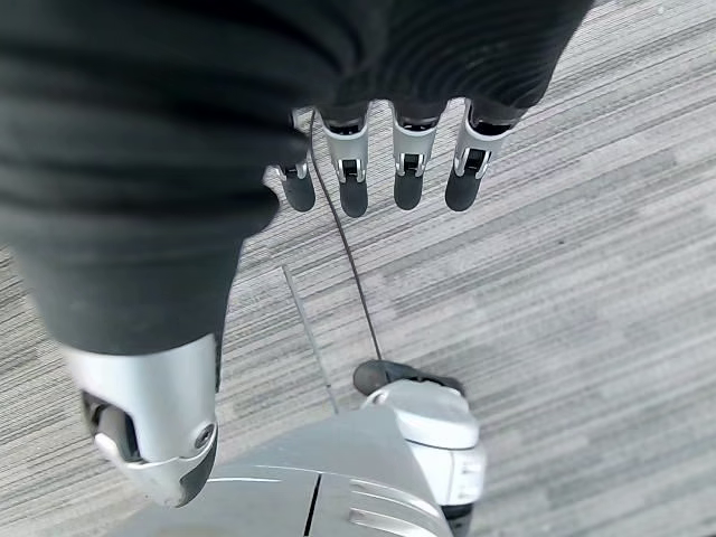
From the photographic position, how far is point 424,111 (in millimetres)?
127

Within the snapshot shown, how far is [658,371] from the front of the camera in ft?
1.721

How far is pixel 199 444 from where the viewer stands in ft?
0.273

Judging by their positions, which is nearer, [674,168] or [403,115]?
[403,115]

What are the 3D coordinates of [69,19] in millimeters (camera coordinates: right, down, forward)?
(-29, -28, 37)

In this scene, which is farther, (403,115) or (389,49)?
(403,115)

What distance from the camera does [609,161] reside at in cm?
56.3

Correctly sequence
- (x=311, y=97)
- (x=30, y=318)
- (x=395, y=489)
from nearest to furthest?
(x=311, y=97) < (x=395, y=489) < (x=30, y=318)

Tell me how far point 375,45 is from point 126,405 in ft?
0.277

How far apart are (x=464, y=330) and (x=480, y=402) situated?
0.375ft

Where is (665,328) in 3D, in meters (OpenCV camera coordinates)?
(0.490, 0.065, 0.528)

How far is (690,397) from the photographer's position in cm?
51.4

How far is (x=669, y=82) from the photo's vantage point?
55.5 centimetres

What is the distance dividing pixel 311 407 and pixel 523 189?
0.507 m

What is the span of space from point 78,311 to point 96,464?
80.6 centimetres

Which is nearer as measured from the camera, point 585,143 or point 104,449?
point 104,449

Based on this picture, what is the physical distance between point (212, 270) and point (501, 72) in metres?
0.083

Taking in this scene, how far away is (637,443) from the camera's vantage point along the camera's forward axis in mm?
521

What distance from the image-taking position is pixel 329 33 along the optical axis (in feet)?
0.194

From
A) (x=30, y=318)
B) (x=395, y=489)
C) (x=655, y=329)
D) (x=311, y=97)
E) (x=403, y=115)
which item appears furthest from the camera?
(x=30, y=318)

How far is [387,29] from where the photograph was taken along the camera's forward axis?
0.069 metres

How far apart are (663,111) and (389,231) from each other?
0.470 m

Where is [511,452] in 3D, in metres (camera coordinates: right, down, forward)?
(0.267, 0.259, 0.548)
